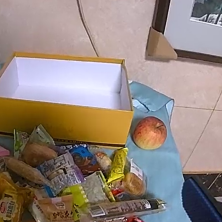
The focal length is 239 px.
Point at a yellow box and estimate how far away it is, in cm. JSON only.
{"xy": [62, 110], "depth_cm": 48.9}
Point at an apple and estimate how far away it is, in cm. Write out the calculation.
Location: (149, 132)
Endpoints: (140, 148), (159, 119)
Apparent span = √((159 - 140)² + (148 - 119)²) = 35 px
True span ≈ 8.1 cm
Depth = focal length × true span / apparent span = 239 × 8.1 / 35 = 55.3 cm
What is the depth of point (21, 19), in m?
0.65
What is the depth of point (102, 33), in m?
0.67
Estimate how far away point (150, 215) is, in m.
0.42
